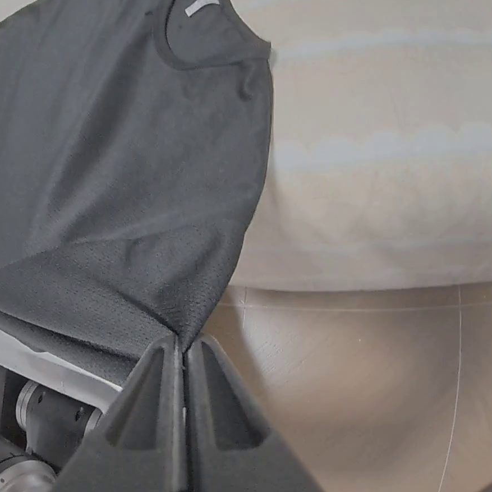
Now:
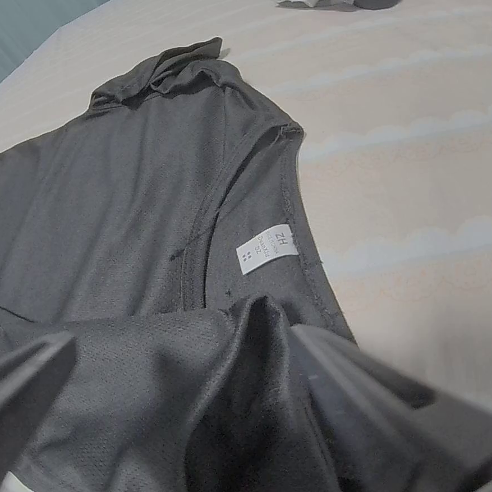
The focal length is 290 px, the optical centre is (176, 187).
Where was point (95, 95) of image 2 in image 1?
out of view
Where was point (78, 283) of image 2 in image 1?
[85, 51]
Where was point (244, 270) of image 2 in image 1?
[188, 14]
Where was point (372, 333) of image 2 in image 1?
[257, 24]
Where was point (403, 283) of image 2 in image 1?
[276, 5]
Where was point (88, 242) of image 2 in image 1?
[89, 33]
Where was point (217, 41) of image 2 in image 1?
out of view
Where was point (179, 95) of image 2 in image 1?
out of view
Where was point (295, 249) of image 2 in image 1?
[217, 1]
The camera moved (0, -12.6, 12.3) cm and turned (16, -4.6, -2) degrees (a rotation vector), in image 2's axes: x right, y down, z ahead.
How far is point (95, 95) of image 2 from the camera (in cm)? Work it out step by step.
Same point in image 1: out of view, so can't triangulate
Estimated depth ≈ 33.9 cm
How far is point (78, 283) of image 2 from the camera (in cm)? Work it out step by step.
Same point in image 1: (85, 51)
Lens distortion: too large to triangulate
Estimated depth ≈ 18.8 cm
